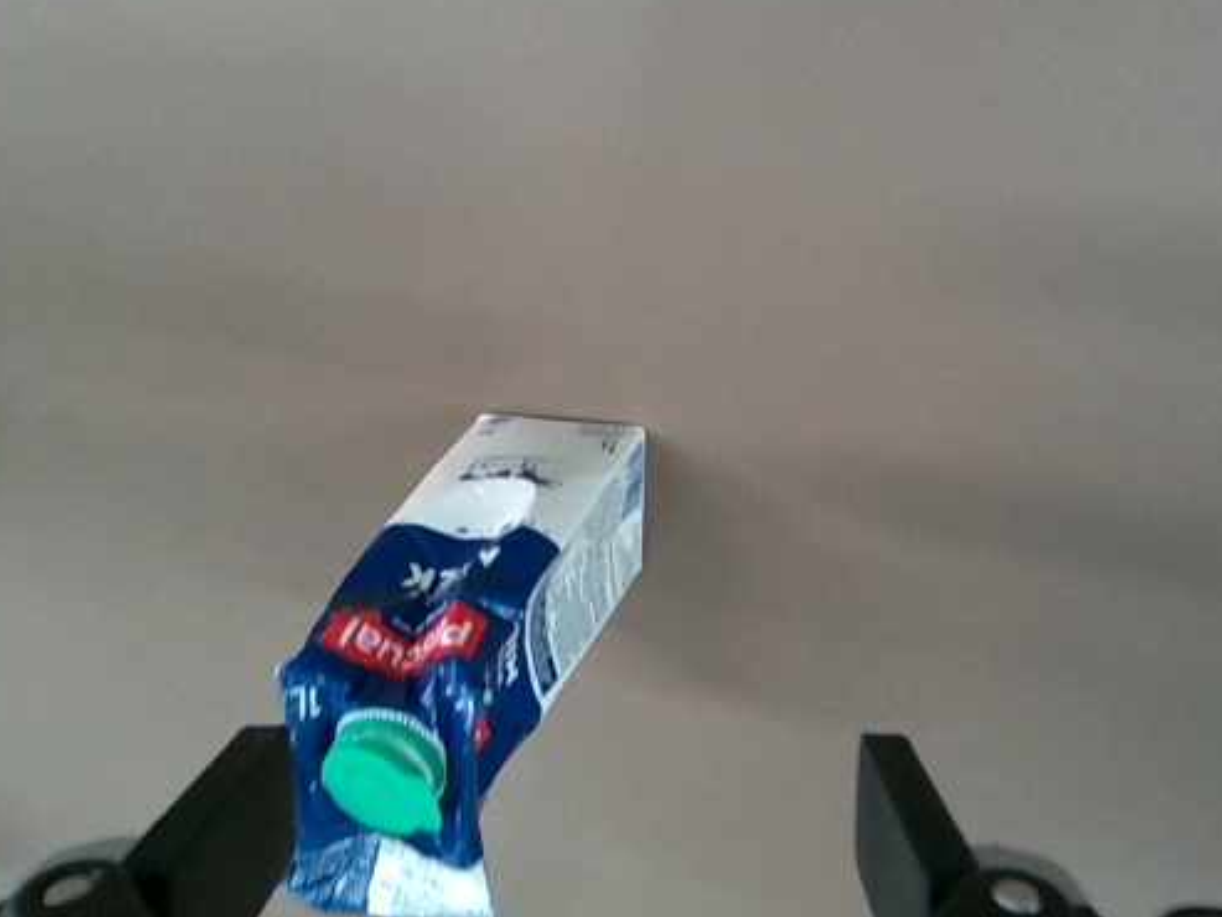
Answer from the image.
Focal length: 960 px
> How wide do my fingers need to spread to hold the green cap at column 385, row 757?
~3.1 centimetres
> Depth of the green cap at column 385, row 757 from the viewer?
~24.2 centimetres
